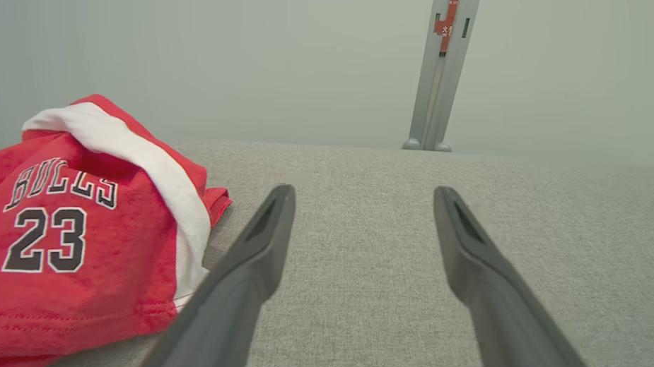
How far into the scene is point (x=439, y=47), counting from the camera? Answer in centimetres. 65.3 cm
Which object, point (x=96, y=310) or point (x=406, y=88), has more distance to the camera? point (x=406, y=88)
Give me the depth of point (x=386, y=128). Answer in centimetres. 74.8 cm
need distance point (x=406, y=88) to point (x=96, y=310)
Answer in centimetres. 64.6 cm
